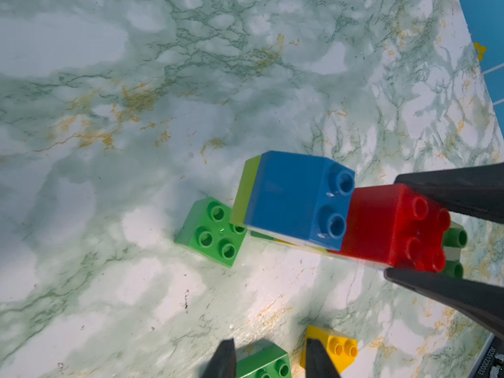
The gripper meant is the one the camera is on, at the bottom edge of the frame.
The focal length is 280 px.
Operator: Which way, and how far, should the hand shift sideways to be centered on the green square brick at <212, 231>? Answer in cm. Digits only. Count right as positive.
Robot: -3.1
Operator: Where's the red brick at <385, 225> relative to you, gripper frame, all three ways? Answer in cm. Digits only. Positive means right and up and forward.
Robot: [5.0, 2.5, 3.7]
Operator: How far past the fingertips, in the pointing direction, is the green square brick at <212, 231>? Answer in cm. Digits only.
Robot: 8.3
